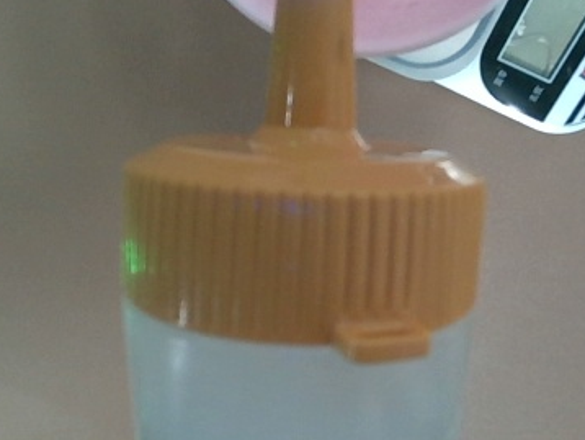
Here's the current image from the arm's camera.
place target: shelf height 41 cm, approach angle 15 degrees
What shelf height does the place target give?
The place target gives a shelf height of 41 cm.
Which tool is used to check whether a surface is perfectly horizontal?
A spirit level.
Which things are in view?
A capped squeeze bottle, part of a pink object, and a white device with a display.
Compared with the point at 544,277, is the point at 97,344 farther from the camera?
yep
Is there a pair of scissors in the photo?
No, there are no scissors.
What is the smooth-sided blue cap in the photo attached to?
The cap is orange-brown and ribbed; it's on a bottle.
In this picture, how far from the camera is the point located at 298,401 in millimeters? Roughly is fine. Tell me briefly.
Approximately 72 mm.
